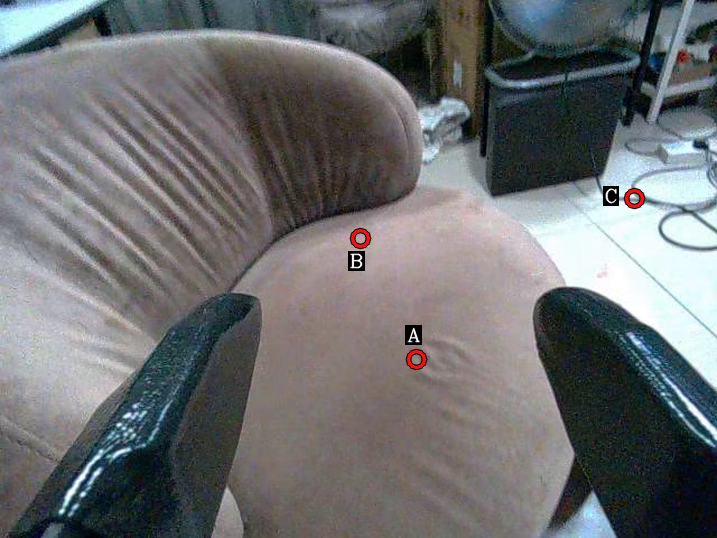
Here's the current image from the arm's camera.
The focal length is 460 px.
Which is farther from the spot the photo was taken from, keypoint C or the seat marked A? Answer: Keypoint C
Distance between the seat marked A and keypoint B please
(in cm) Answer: Approx. 27.9 centimeters
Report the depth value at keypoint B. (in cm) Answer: Approx. 76.0 centimeters
